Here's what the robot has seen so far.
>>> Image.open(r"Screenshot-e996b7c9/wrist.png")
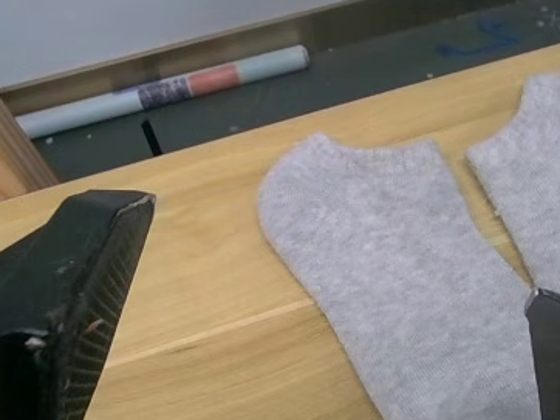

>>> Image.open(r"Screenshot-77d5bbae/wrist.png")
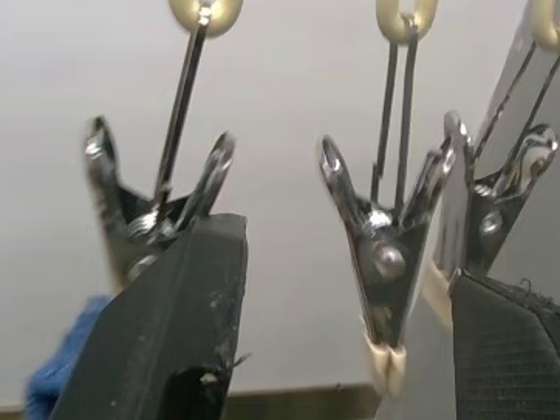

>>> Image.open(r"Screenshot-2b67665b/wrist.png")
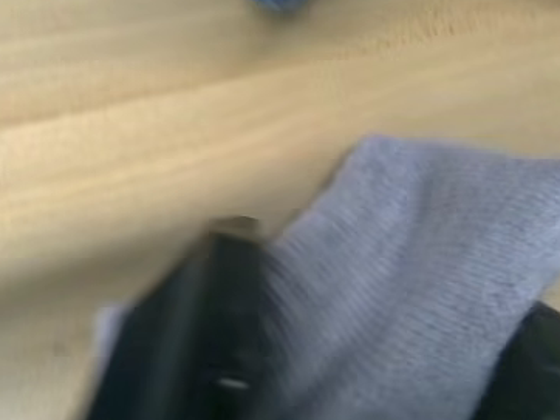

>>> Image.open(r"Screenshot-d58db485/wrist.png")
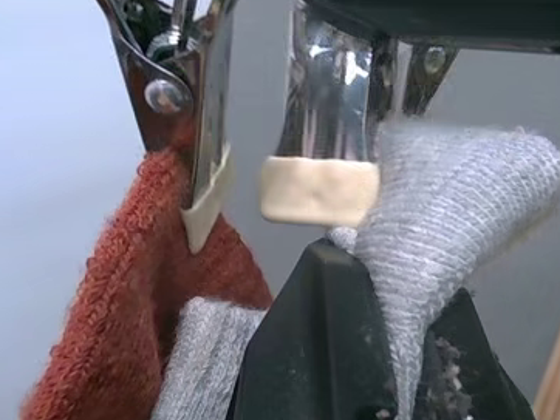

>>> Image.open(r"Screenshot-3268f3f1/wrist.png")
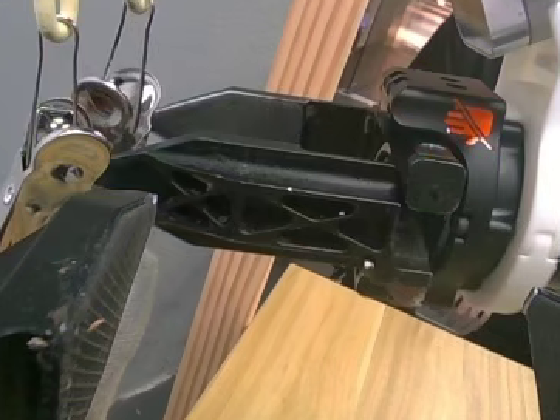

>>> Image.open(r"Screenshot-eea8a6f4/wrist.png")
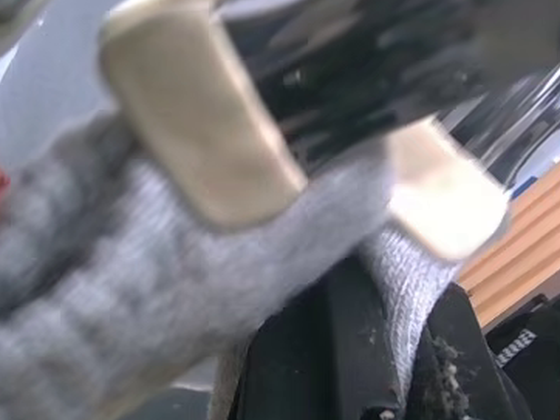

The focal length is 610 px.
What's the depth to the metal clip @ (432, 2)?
about 6.3 centimetres
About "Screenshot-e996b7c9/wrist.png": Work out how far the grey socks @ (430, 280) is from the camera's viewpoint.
about 25.2 centimetres
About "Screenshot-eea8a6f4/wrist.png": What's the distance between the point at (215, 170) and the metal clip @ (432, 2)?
about 2.9 centimetres
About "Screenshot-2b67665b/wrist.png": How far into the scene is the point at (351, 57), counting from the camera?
about 14.5 centimetres
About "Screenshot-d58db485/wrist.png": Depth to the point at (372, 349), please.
about 6.2 centimetres
